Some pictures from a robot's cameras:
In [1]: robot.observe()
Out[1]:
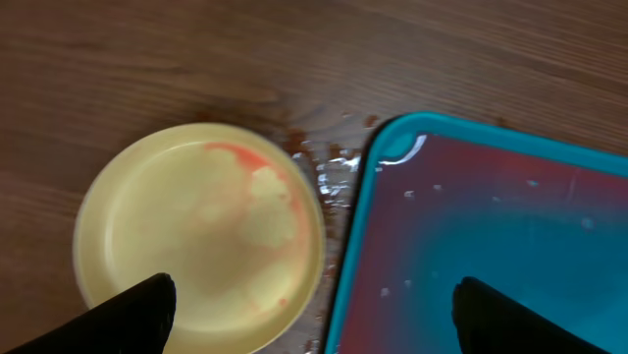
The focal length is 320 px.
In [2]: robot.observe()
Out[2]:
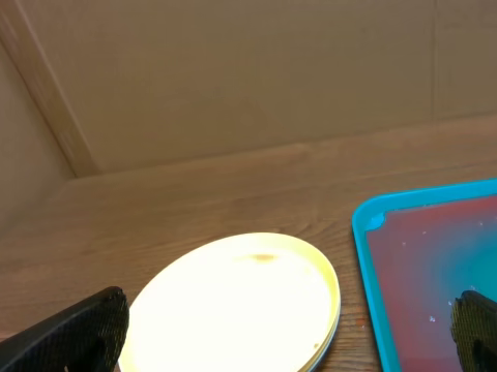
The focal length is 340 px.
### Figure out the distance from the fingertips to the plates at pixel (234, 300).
23.8 cm

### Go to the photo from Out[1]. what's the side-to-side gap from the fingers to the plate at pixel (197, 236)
left: 10.1 cm

